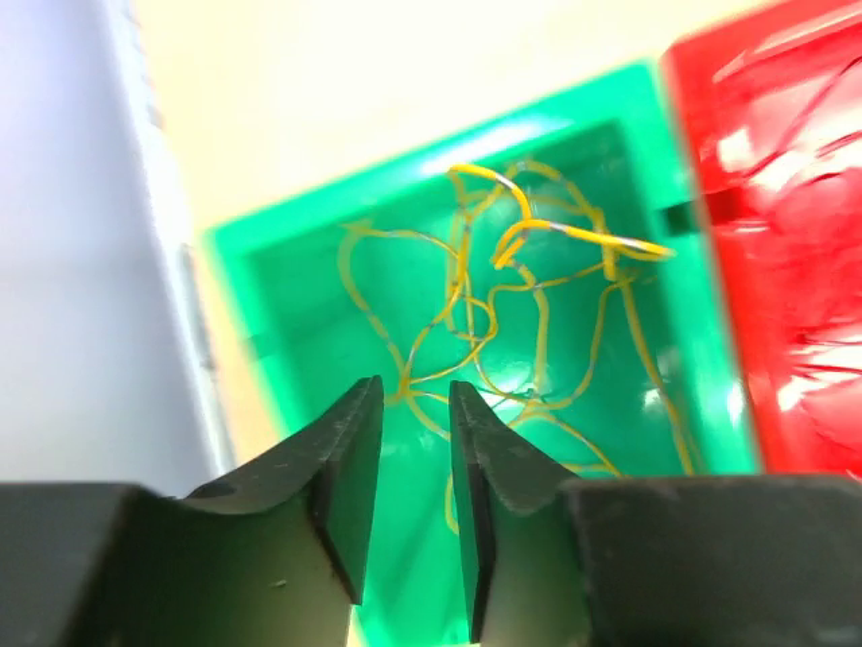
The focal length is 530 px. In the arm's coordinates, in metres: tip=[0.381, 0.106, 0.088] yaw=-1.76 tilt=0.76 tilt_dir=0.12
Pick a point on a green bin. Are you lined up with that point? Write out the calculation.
Green bin: pixel (602, 131)
Spot straight below the gripper: (414, 388)
Offset right in the image ≈ 0.049 m
Offset up in the image ≈ 0.065 m
Image right, in the arm's axes = (cos(yaw), sin(yaw)) = (cos(-1.76), sin(-1.76)) = (-0.188, -0.982)
Image up, in the arm's axes = (-sin(yaw), cos(yaw)) = (0.982, -0.188)
Move = offset right * image right + offset up * image up = 0.049 * (-0.188, -0.982) + 0.065 * (0.982, -0.188) = (0.055, -0.060) m
Target = tip + move = (0.381, 0.106) + (0.055, -0.060) = (0.436, 0.046) m
Length of the move = sqrt(0.055^2 + (-0.060)^2) = 0.081 m
Lined up (within 0.02 m)? 0.081 >= 0.02, so no
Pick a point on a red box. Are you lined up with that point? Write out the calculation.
Red box: pixel (795, 262)
Spot straight below the gripper: (414, 388)
Offset right in the image ≈ 0.113 m
Offset up in the image ≈ 0.033 m
Image right, in the arm's axes = (cos(yaw), sin(yaw)) = (cos(-1.76), sin(-1.76)) = (-0.188, -0.982)
Image up, in the arm's axes = (-sin(yaw), cos(yaw)) = (0.982, -0.188)
Move = offset right * image right + offset up * image up = 0.113 * (-0.188, -0.982) + 0.033 * (0.982, -0.188) = (0.011, -0.117) m
Target = tip + move = (0.381, 0.106) + (0.011, -0.117) = (0.392, -0.011) m
Length of the move = sqrt(0.011^2 + (-0.117)^2) = 0.118 m
Lined up (within 0.02 m)? 0.118 >= 0.02, so no
